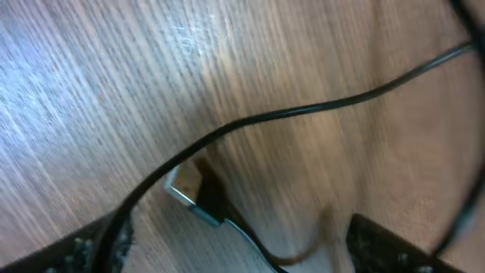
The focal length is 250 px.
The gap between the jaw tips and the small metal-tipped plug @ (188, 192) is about two centimetres.
